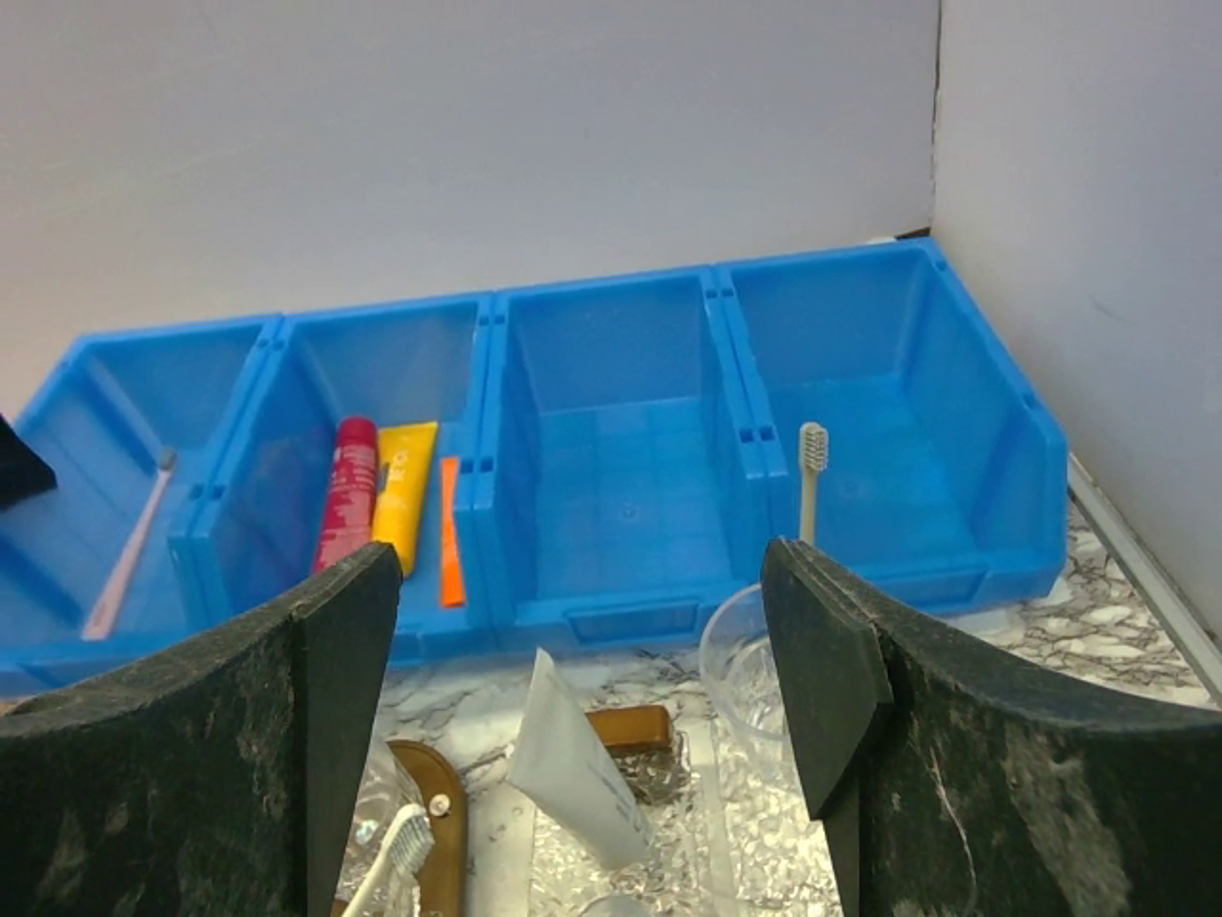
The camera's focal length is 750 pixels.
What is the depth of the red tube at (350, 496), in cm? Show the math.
Physical span ≈ 3.3 cm
Endpoints: (328, 492), (373, 500)
Apparent span = sqrt((373 - 328)^2 + (500 - 492)^2) = 46 px
Depth = focal length * physical span / apparent span = 750 * 3.3 / 46 = 53.8 cm
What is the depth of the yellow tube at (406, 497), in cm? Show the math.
Physical span ≈ 3.4 cm
Endpoints: (378, 492), (423, 500)
Apparent span = sqrt((423 - 378)^2 + (500 - 492)^2) = 46 px
Depth = focal length * physical span / apparent span = 750 * 3.4 / 46 = 55.4 cm
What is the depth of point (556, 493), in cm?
57.4
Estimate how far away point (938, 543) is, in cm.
47.1
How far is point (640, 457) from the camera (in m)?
0.58
